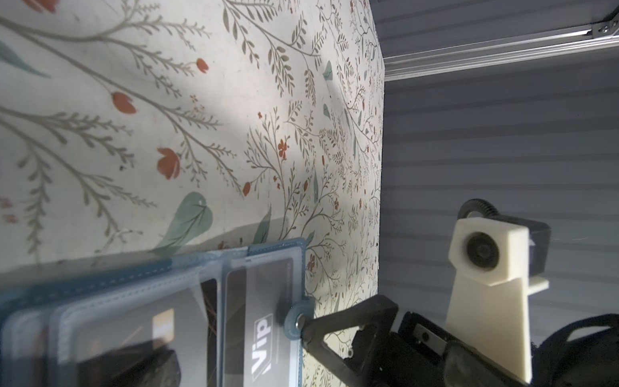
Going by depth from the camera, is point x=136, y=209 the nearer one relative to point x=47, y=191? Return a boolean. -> false
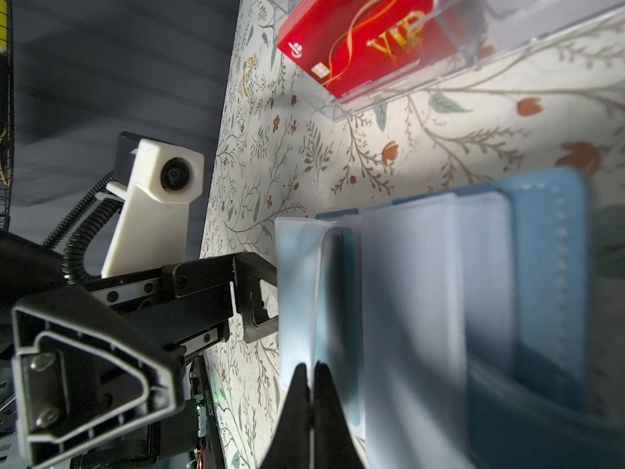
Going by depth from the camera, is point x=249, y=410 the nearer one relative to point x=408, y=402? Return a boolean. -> false
